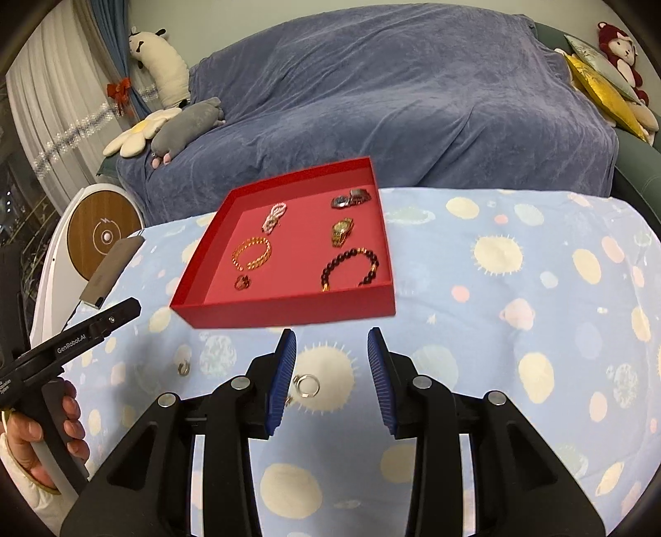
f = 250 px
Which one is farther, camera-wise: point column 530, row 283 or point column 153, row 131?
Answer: point column 153, row 131
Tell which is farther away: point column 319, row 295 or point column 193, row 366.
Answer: point column 193, row 366
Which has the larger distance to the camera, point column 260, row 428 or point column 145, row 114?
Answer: point column 145, row 114
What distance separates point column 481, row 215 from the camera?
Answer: 28.9 centimeters
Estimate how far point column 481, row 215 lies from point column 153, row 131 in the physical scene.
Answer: 139.0 centimeters
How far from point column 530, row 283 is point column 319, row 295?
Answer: 21.9 centimeters
